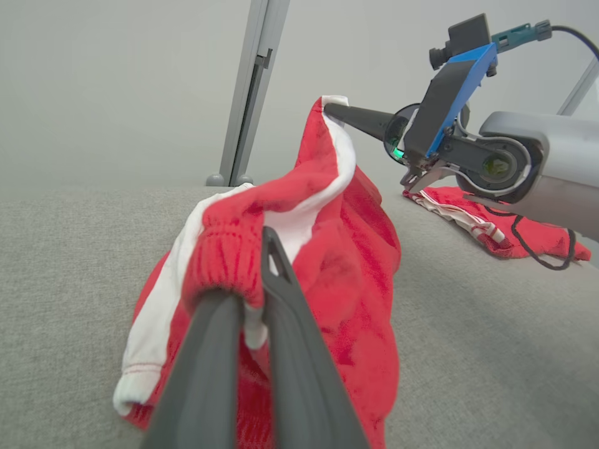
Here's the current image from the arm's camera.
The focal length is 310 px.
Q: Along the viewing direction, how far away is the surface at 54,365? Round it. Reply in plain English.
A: Maybe 0.14 metres.
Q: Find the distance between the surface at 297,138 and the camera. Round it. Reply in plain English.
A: I'd estimate 0.70 metres.
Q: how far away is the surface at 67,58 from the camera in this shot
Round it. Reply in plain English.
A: It's roughly 0.41 metres from the lens.
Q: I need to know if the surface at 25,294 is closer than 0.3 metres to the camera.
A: yes
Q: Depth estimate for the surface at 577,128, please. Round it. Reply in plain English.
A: That's 0.20 metres.
